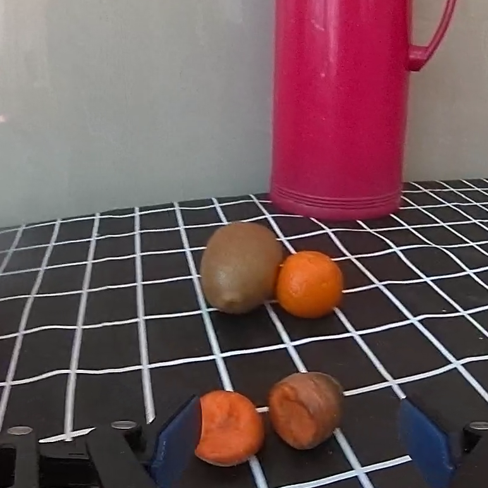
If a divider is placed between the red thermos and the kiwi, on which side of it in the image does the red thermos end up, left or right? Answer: Right
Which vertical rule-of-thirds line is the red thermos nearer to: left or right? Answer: Right
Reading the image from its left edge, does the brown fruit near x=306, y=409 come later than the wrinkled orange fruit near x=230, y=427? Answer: Yes
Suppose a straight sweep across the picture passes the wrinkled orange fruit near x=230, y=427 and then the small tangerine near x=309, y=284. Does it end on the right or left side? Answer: Right
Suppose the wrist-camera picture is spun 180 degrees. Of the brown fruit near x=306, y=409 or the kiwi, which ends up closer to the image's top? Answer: The brown fruit
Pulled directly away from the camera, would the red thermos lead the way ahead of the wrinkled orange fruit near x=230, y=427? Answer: Yes
